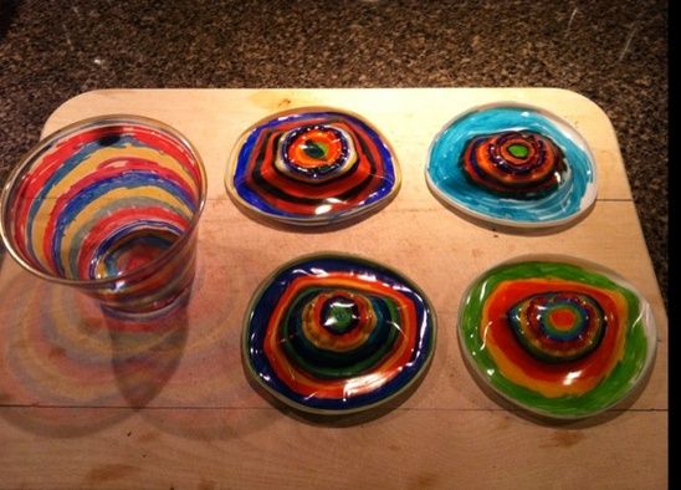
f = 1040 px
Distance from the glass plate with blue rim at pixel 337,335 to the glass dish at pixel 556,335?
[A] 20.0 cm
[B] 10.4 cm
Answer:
B
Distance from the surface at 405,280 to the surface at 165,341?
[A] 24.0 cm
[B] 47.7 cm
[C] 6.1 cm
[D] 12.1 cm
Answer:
D
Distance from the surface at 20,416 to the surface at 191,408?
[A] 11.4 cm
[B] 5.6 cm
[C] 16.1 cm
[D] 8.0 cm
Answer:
D
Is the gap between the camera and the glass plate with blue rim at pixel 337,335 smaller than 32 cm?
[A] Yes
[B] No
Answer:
B
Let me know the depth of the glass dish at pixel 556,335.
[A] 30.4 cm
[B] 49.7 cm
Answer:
B
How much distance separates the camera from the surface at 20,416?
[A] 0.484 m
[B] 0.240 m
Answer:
A
